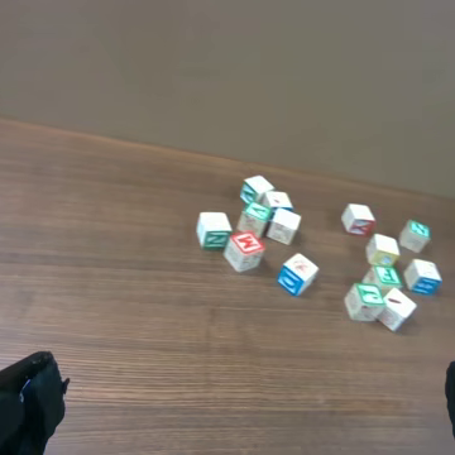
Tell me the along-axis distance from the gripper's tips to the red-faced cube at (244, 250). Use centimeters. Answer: approx. 31.7 centimeters
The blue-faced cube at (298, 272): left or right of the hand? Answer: right
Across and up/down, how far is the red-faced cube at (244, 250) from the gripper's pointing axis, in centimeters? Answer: 1.9 centimeters left and 14.6 centimeters down
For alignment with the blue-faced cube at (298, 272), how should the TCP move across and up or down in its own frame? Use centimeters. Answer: 4.0 centimeters right and 16.6 centimeters down
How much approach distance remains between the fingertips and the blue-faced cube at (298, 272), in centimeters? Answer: approx. 30.7 centimeters
